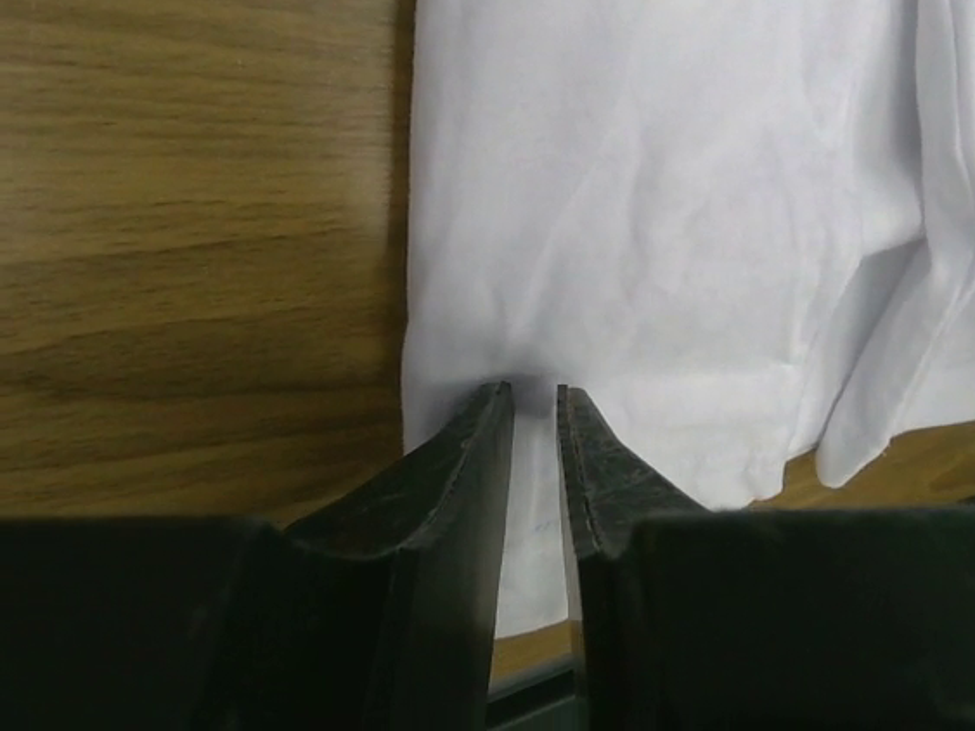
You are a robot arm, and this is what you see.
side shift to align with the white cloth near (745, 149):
5 centimeters to the right.
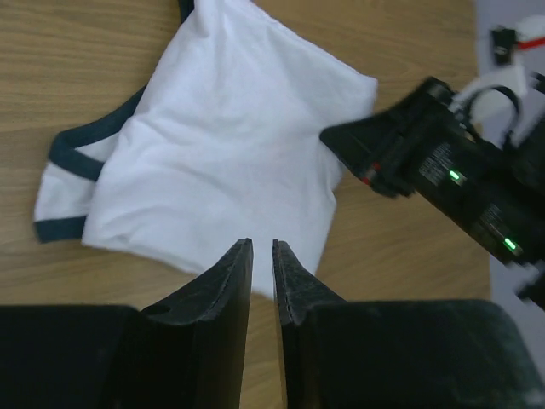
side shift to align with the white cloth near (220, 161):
4 centimeters to the left.
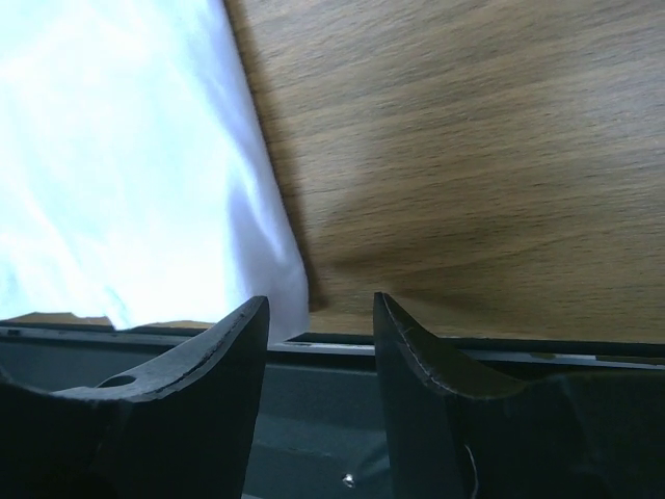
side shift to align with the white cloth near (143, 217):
8 centimeters to the left.
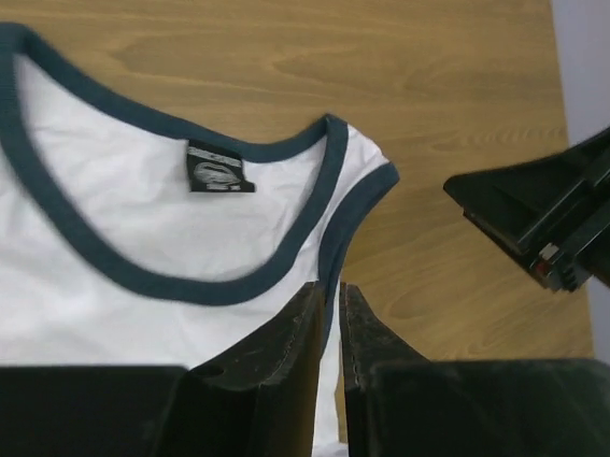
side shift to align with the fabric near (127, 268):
12 centimeters to the left.
